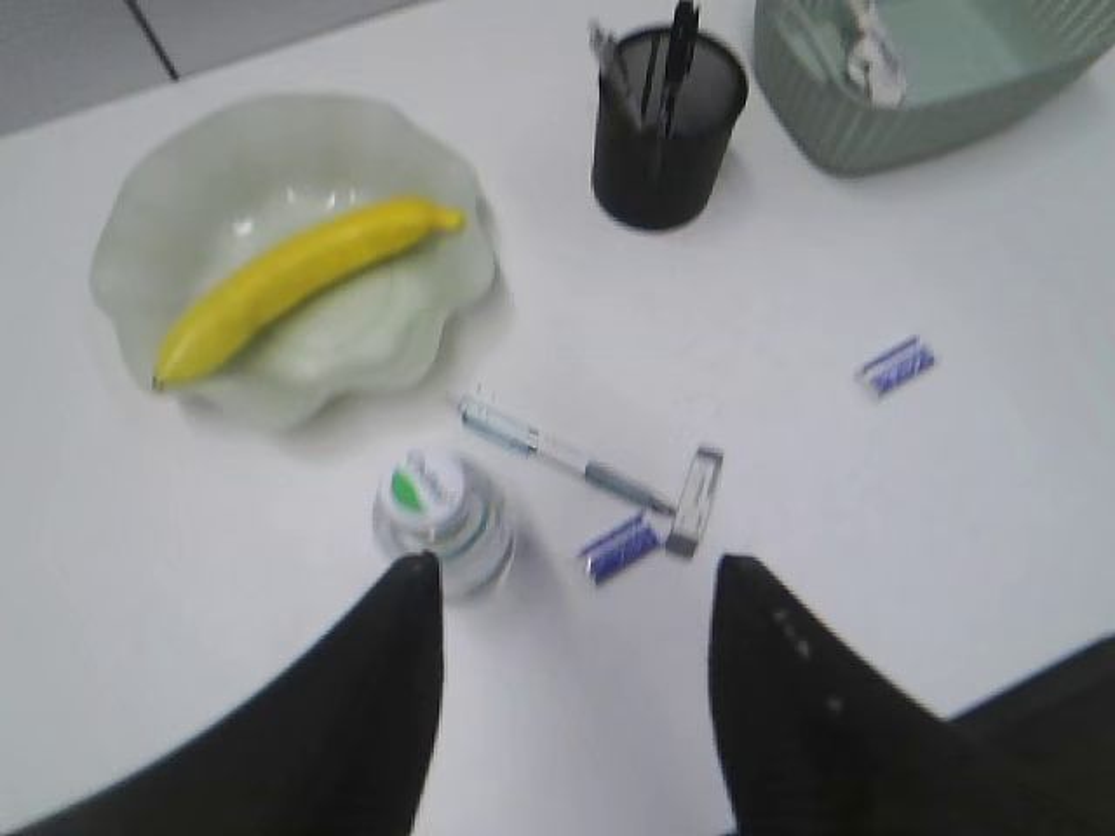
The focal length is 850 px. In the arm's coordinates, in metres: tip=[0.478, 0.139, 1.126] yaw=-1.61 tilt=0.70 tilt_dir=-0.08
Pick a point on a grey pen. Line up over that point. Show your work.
Grey pen: pixel (481, 418)
Where the gripper would land: (540, 674)
Offset right in the image ≈ -0.035 m
Offset up in the image ≈ 0.139 m
Image right, in the arm's axes = (cos(yaw), sin(yaw)) = (cos(-1.61), sin(-1.61)) = (-0.039, -0.999)
Image up, in the arm's axes = (-sin(yaw), cos(yaw)) = (0.999, -0.039)
Move = offset right * image right + offset up * image up = -0.035 * (-0.039, -0.999) + 0.139 * (0.999, -0.039) = (0.140, 0.030) m
Goal = tip + move = (0.478, 0.139) + (0.140, 0.030) = (0.618, 0.169) m
Length of the move = sqrt(0.140^2 + 0.030^2) = 0.143 m
Lined up before the move (within 0.02 m)? 0.143 >= 0.02, so no
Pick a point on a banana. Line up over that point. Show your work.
Banana: pixel (319, 256)
Where the gripper would land: (540, 674)
Offset right in the image ≈ -0.129 m
Offset up in the image ≈ 0.224 m
Image right, in the arm's axes = (cos(yaw), sin(yaw)) = (cos(-1.61), sin(-1.61)) = (-0.039, -0.999)
Image up, in the arm's axes = (-sin(yaw), cos(yaw)) = (0.999, -0.039)
Move = offset right * image right + offset up * image up = -0.129 * (-0.039, -0.999) + 0.224 * (0.999, -0.039) = (0.229, 0.120) m
Goal = tip + move = (0.478, 0.139) + (0.229, 0.120) = (0.707, 0.259) m
Length of the move = sqrt(0.229^2 + 0.120^2) = 0.259 m
Lined up before the move (within 0.02 m)? 0.259 >= 0.02, so no
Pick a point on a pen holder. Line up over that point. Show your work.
Pen holder: pixel (655, 164)
Where the gripper would land: (540, 674)
Offset right in the image ≈ 0.060 m
Offset up in the image ≈ 0.267 m
Image right, in the arm's axes = (cos(yaw), sin(yaw)) = (cos(-1.61), sin(-1.61)) = (-0.039, -0.999)
Image up, in the arm's axes = (-sin(yaw), cos(yaw)) = (0.999, -0.039)
Move = offset right * image right + offset up * image up = 0.060 * (-0.039, -0.999) + 0.267 * (0.999, -0.039) = (0.264, -0.070) m
Goal = tip + move = (0.478, 0.139) + (0.264, -0.070) = (0.742, 0.069) m
Length of the move = sqrt(0.264^2 + (-0.070)^2) = 0.273 m
Lined up before the move (within 0.02 m)? 0.273 >= 0.02, so no
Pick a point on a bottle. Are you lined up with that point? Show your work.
Bottle: pixel (439, 505)
Where the gripper would land: (540, 674)
Offset right in the image ≈ -0.039 m
Offset up in the image ≈ 0.055 m
Image right, in the arm's axes = (cos(yaw), sin(yaw)) = (cos(-1.61), sin(-1.61)) = (-0.039, -0.999)
Image up, in the arm's axes = (-sin(yaw), cos(yaw)) = (0.999, -0.039)
Move = offset right * image right + offset up * image up = -0.039 * (-0.039, -0.999) + 0.055 * (0.999, -0.039) = (0.056, 0.037) m
Goal = tip + move = (0.478, 0.139) + (0.056, 0.037) = (0.534, 0.176) m
Length of the move = sqrt(0.056^2 + 0.037^2) = 0.067 m
Lined up (within 0.02 m)? 0.067 >= 0.02, so no
